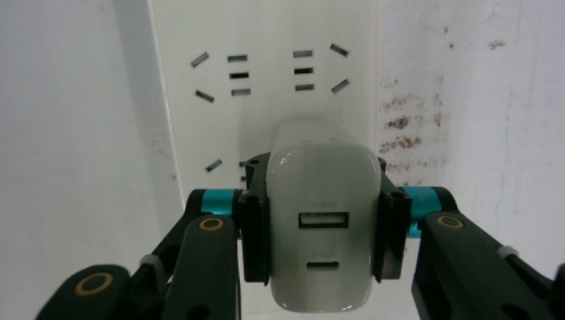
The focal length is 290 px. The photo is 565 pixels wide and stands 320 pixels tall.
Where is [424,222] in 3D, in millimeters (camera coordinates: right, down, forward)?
(35, 15, 72)

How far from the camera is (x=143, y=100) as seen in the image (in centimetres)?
14.1

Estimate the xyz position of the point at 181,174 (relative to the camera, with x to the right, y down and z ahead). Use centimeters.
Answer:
(-4.2, 0.6, 12.3)

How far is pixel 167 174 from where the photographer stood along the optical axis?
151 mm

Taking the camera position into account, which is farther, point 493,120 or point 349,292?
point 493,120

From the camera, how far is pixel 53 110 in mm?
140

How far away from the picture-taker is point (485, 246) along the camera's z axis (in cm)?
6.2

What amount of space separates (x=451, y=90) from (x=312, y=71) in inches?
3.23

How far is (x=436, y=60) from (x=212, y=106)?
11.2 centimetres

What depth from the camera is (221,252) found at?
61 mm

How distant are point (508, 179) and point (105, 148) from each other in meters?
0.219

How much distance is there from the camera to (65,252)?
16.0 centimetres

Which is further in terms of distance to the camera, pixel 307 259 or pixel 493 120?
pixel 493 120

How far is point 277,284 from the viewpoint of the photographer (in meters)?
0.086

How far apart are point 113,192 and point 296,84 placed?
0.112 m

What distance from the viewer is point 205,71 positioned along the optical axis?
0.112 metres

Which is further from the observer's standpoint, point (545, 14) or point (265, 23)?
point (545, 14)
